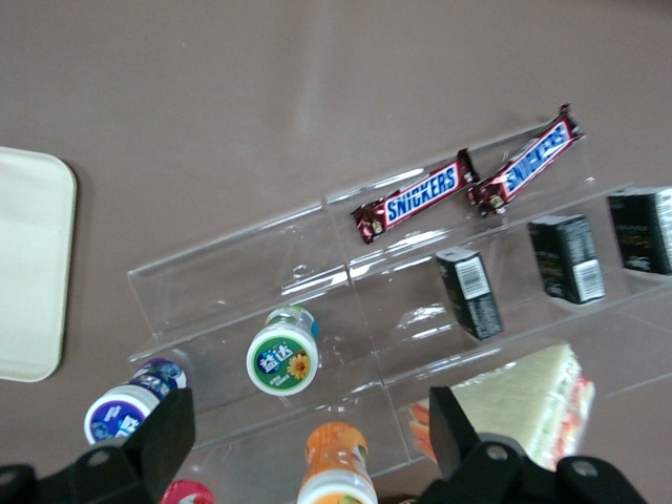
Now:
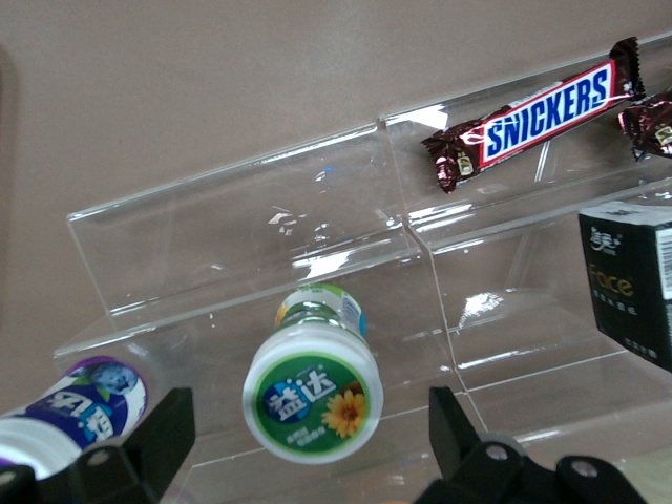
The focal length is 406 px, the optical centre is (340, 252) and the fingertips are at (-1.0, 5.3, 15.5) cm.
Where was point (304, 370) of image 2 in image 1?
[276, 344]
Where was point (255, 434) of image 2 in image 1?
[254, 381]
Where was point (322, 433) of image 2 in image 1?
[288, 377]
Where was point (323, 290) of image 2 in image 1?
[290, 308]
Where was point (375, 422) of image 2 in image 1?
[314, 371]
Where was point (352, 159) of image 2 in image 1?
[308, 226]
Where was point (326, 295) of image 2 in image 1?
[291, 311]
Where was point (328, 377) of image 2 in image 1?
[288, 348]
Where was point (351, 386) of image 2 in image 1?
[300, 352]
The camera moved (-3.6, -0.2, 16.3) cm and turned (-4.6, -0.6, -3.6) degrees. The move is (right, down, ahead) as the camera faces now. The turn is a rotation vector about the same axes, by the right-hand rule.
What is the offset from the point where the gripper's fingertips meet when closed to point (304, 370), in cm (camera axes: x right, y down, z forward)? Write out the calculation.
In image 1: (276, 344)
Lens distortion: small
Without the rotation = (276, 344) rotated by (4.6, 0.6, 3.6) degrees = (277, 306)
Disparity in y = 306 - 370 = -64 px
Pixels from centre = 306 - 252 = 54 px
Depth = (focal length * move down - pixels from centre * move ahead) / disparity = (406 * (-0.2) - 54 * 16.3) / (-64) = (-81.2 - 880.2) / (-64) = -961.4 / (-64) = 15.0 cm
Right of the camera = (x - centre x) * depth / focal length = (304 - 340) * 15.0 / 406 = -1.3 cm
Down from the camera = (y - centre y) * depth / focal length = (370 - 252) * 15.0 / 406 = 4.4 cm
From the fingertips = (right, down, depth) - fingertips = (-1.3, 4.4, 15.0) - (-1.0, 5.3, 15.5) = (-0.3, -0.9, -0.5) cm
Would closing now pinch that exact spot? maybe
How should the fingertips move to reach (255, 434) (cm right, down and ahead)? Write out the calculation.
In image 1: (254, 381)
Lens distortion: small
Without the rotation = (254, 381) rotated by (4.6, 0.6, 3.6) degrees = (253, 340)
Disparity in y = 340 - 434 = -94 px
Pixels from centre = 340 - 252 = 88 px
Depth = (focal length * move down - pixels from centre * move ahead) / disparity = (406 * (-0.2) - 88 * 16.3) / (-94) = (-81.2 - 1434.4) / (-94) = -1515.6 / (-94) = 16.1 cm
Right of the camera = (x - centre x) * depth / focal length = (255 - 340) * 16.1 / 406 = -3.4 cm
Down from the camera = (y - centre y) * depth / focal length = (434 - 252) * 16.1 / 406 = 7.2 cm
From the fingertips = (right, down, depth) - fingertips = (-3.4, 7.2, 16.1) - (-1.0, 5.3, 15.5) = (-2.4, 1.9, 0.6) cm
Would closing now pinch that exact spot? no
